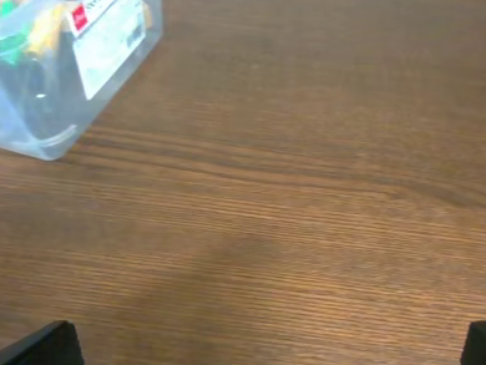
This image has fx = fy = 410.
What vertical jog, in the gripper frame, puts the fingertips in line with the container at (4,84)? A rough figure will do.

up: 4 cm

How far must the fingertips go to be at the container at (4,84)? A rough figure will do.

19 cm

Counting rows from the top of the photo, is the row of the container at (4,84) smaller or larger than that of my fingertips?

smaller

